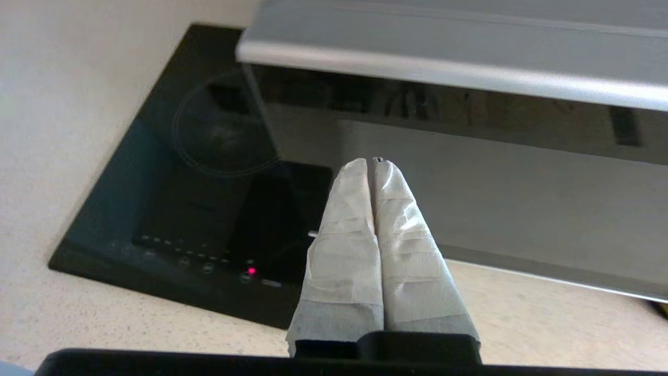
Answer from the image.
Looking at this photo, what's the depth of pixel (41,156)? Report lengths in centimetres. Number only.
44.6

Which is closer to the camera if you compare the small red light located at (251,271) and pixel (197,154)?
small red light located at (251,271)

Figure out whether pixel (563,350) or pixel (183,228) is nearer the camera.
pixel (563,350)

Looking at this photo, what's the depth of pixel (169,16)? Report lengths in centimetres. Number only.
53.2

Using depth, how far is pixel (63,188) from the small red light located at (251,271)? Report lengths in centimetres. Number only.
28.0

In this picture, how far from the camera is pixel (63,188)? Report lengths in centimetres. Number only.
42.2

How far does the camera sit from pixel (34,45)? Report lengths in centimetres. Number only.
53.8

Q: distance between pixel (41,156) and pixel (34,45)? Report lengths in centimetres. Number only.
22.7

